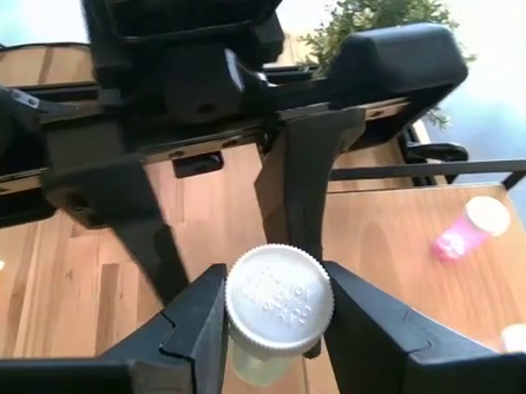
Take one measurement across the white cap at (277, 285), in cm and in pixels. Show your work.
True size ≈ 2.7 cm
Endpoints: (273, 245), (285, 356)
Apparent size = √((285 − 273)² + (356 − 245)²) = 112 px
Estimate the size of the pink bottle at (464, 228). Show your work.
True size ≈ 6.3 cm
Endpoints: (433, 247), (505, 205)
Apparent size = √((505 − 433)² + (247 − 205)²) = 83 px
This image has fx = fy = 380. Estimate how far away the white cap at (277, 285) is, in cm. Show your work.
Distance = focal length × true size / apparent size = 380 × 2.7 / 112 = 9.2 cm
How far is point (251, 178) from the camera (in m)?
0.518
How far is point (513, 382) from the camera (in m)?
0.040
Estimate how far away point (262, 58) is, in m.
0.137
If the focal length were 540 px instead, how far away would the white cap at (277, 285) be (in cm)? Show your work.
Distance = focal length × true size / apparent size = 540 × 2.7 / 112 = 13.0 cm
